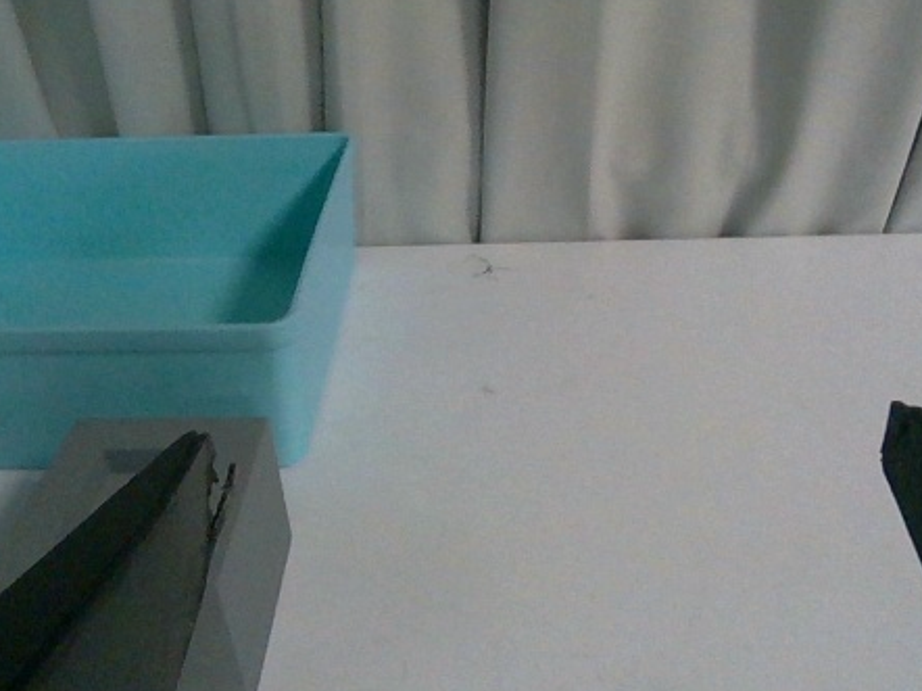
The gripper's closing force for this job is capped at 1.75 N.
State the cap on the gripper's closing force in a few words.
1.75 N
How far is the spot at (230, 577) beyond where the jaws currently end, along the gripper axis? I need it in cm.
13.5 centimeters
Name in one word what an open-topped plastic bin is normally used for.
Storage
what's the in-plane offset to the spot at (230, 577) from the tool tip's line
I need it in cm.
left: 9.2 centimeters / down: 19.5 centimeters
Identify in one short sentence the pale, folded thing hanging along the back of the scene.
It is a light grey curtain.
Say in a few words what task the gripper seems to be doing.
Possibly moving a grey block
